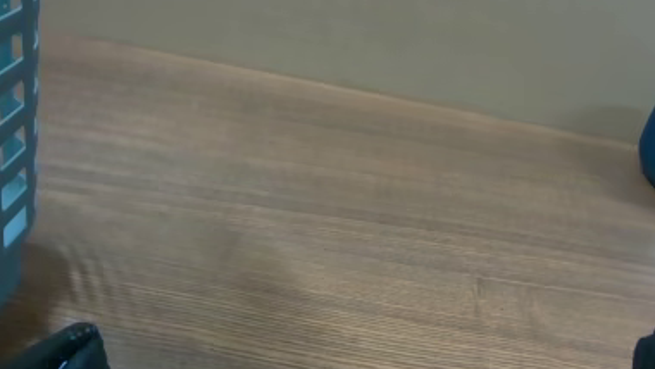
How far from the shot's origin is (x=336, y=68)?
62.1 centimetres

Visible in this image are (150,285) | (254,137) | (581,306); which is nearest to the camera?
(150,285)

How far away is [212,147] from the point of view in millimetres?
483

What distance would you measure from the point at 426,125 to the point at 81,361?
0.513 metres

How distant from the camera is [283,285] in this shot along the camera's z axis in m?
0.358

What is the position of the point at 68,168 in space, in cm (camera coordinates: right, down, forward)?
(-19.1, -1.3, 43.2)

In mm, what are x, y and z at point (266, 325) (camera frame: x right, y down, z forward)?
(-34, 80, 330)

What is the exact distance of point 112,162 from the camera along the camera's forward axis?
447 mm

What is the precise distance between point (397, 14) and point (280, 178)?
238 millimetres

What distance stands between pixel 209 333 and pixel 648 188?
44.2 cm

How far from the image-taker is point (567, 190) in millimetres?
503

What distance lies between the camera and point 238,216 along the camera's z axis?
0.411 meters

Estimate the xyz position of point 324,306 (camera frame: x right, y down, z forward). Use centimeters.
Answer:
(-0.1, 7.4, 34.8)

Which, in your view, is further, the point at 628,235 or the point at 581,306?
the point at 628,235

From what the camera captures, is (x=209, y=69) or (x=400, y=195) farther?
(x=209, y=69)

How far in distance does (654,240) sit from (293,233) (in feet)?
0.999

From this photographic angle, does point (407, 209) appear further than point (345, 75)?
No

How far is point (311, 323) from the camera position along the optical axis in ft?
1.100

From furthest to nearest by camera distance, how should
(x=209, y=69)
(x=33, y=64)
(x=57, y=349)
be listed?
(x=209, y=69), (x=33, y=64), (x=57, y=349)

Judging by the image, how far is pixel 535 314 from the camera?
36.3 centimetres

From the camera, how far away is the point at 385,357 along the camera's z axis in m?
0.320

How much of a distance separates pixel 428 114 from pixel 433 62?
0.058m

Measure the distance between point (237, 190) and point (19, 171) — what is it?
6.80 inches
